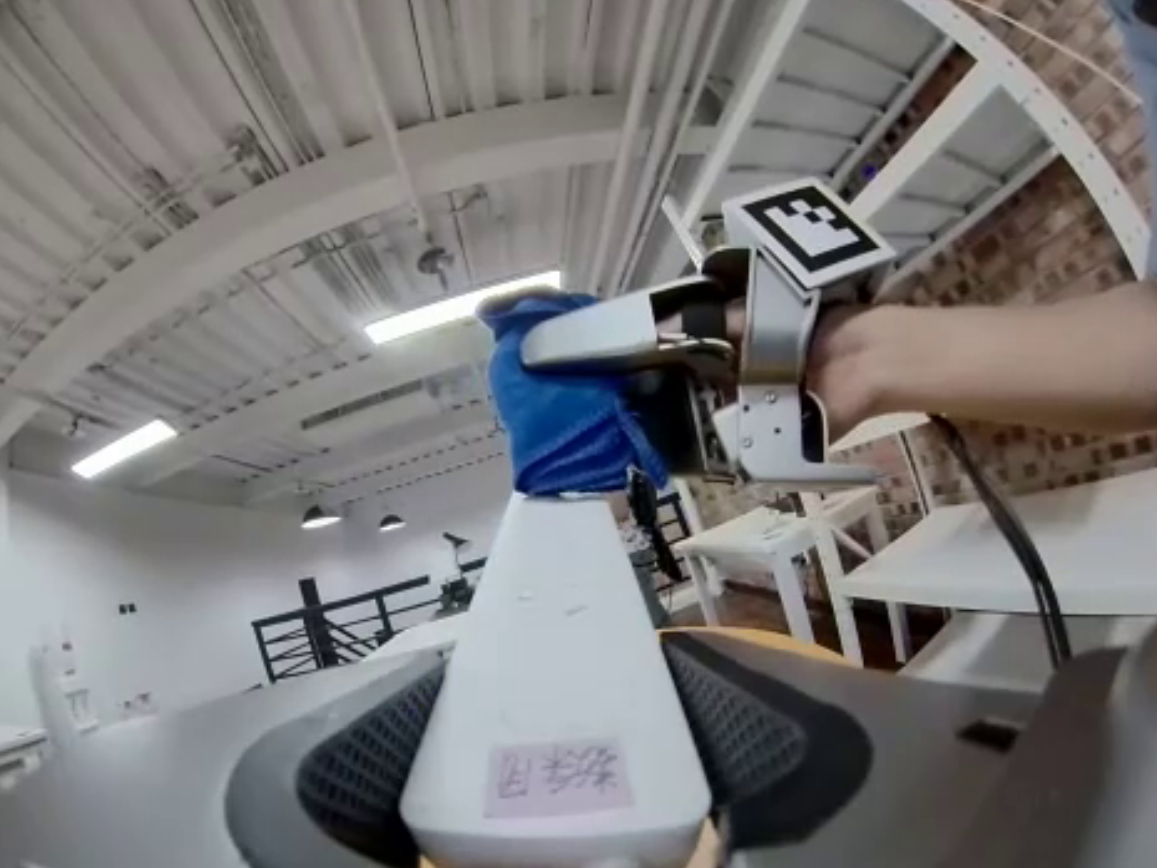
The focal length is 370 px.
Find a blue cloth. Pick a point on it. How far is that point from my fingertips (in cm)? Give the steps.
Where the fingertips would meet: pixel (563, 634), depth ≈ 11.0 cm
Blue cloth: pixel (576, 436), depth ≈ 18.3 cm
Ahead = object depth − fingertip depth = 18.3 − 11.0 = 7.3 cm
Right of the fingertips ≈ 1.1 cm
Down from the fingertips ≈ -6.6 cm
Distance = √(ahead² + right² + down²) = √(7.3² + 1.1² + (-6.6)²) = 9.9 cm
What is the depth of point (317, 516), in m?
3.88
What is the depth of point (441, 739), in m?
0.07
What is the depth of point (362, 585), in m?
4.46
